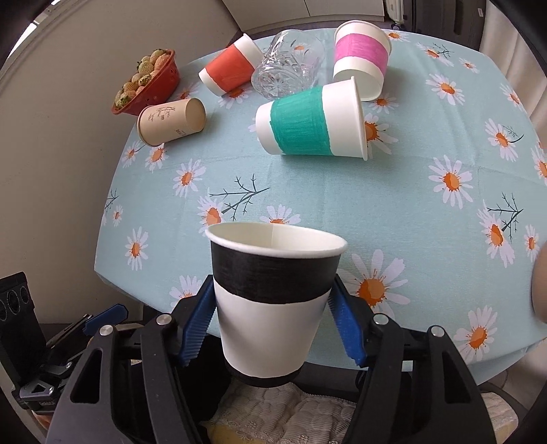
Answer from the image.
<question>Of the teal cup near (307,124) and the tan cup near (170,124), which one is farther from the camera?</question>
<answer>the tan cup</answer>
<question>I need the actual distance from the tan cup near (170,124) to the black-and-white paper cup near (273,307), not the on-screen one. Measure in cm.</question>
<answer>26.6 centimetres</answer>
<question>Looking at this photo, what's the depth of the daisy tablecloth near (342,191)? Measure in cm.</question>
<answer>18.2 centimetres</answer>
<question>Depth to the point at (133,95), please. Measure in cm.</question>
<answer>27.4 centimetres</answer>
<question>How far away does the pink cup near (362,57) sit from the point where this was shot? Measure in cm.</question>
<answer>14.4 centimetres</answer>
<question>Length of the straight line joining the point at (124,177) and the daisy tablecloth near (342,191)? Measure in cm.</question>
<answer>38.0 centimetres</answer>
